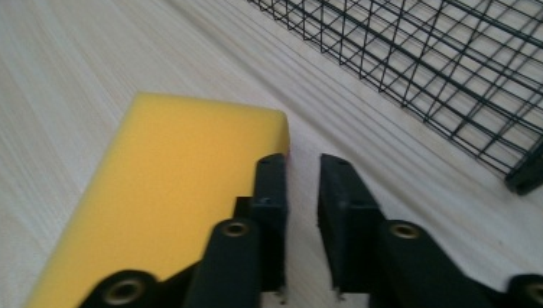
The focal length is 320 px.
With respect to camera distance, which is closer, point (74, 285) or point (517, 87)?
point (74, 285)

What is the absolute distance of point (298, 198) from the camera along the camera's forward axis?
0.140m

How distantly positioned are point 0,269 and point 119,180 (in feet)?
0.267

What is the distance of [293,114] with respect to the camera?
0.526 feet

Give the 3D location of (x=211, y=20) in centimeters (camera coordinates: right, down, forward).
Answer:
(-3.8, -8.5, 20.0)

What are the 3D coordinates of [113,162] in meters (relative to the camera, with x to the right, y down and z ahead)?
(-0.064, 0.003, 0.126)

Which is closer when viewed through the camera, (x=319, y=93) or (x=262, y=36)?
(x=319, y=93)

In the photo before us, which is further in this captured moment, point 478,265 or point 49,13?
point 49,13

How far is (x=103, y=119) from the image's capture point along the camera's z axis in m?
0.175

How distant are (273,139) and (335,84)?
6.3cm

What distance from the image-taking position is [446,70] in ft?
0.523

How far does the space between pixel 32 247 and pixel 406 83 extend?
7.83 inches

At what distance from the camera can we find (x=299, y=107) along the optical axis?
0.530 ft

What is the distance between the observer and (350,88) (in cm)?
16.3

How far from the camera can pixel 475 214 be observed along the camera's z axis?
12.8 cm

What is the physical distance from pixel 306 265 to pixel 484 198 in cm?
7.9

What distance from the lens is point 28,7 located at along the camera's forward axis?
0.233 meters

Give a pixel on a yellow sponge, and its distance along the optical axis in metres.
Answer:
(174,193), 0.117 metres

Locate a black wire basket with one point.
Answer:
(432, 62)
